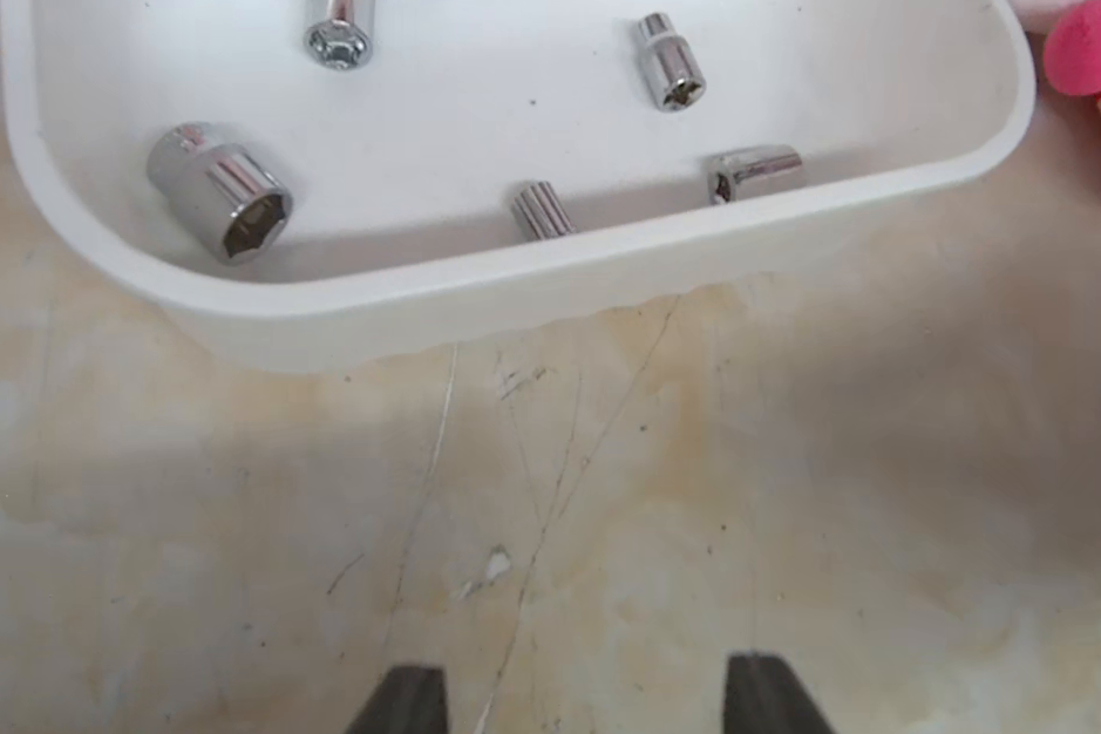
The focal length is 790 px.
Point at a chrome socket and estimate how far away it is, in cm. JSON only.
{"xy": [230, 199], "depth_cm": 19.3}
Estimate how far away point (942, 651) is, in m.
0.207
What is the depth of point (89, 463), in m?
0.183
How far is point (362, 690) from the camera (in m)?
0.175
